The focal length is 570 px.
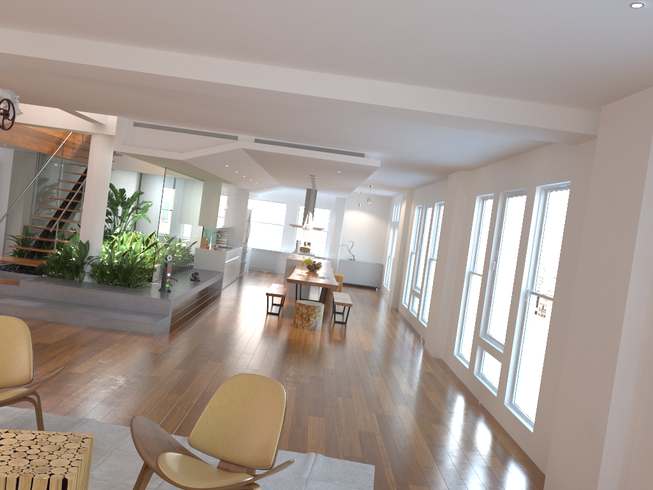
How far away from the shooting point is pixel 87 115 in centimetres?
762

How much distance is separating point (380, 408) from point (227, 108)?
3.30 m

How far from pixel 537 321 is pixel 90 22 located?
432 centimetres

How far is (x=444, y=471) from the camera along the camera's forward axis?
4218 millimetres

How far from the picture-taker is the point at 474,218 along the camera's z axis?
7.47 m

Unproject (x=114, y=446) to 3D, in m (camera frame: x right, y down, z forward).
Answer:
(-1.45, 1.38, 3.88)

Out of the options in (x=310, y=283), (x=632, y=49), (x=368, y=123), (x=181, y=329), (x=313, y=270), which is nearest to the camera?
(x=632, y=49)

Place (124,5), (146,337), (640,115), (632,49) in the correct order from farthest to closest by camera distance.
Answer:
(146,337)
(640,115)
(124,5)
(632,49)

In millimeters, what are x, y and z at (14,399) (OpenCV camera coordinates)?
(-1936, 957, 3514)

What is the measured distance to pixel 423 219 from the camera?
1122 cm

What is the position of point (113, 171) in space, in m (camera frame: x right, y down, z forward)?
(-4.79, -1.64, 12.70)

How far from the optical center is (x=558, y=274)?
4652 millimetres

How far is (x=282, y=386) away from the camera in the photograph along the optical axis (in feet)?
11.1

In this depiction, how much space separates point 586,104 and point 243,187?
10019 mm

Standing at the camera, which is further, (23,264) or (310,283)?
(310,283)

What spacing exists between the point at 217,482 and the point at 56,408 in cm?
229

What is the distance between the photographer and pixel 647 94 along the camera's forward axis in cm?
346

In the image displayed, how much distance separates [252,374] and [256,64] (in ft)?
7.25

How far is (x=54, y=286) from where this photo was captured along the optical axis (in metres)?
7.81

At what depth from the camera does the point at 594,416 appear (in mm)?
3572

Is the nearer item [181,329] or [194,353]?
[194,353]

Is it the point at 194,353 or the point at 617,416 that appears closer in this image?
the point at 617,416

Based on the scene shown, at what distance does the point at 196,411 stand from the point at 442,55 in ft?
11.1
